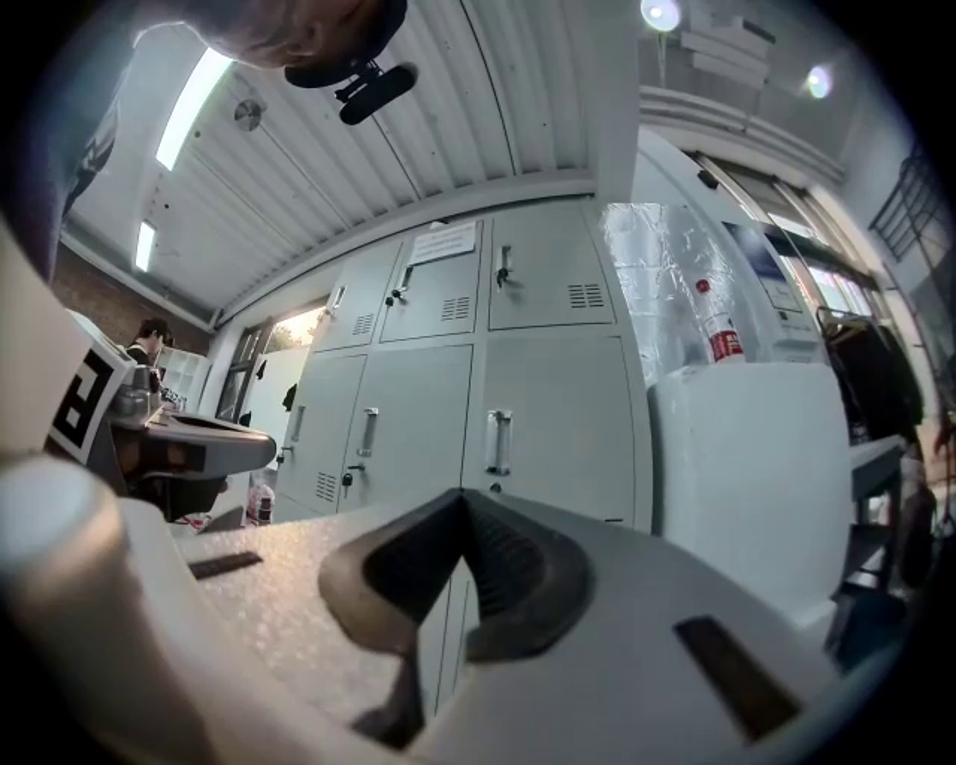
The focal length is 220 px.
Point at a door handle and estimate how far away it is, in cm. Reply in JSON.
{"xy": [499, 419], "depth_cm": 39.8}
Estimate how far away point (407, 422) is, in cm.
45.4
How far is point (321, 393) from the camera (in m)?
0.571
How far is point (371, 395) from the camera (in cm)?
50.9
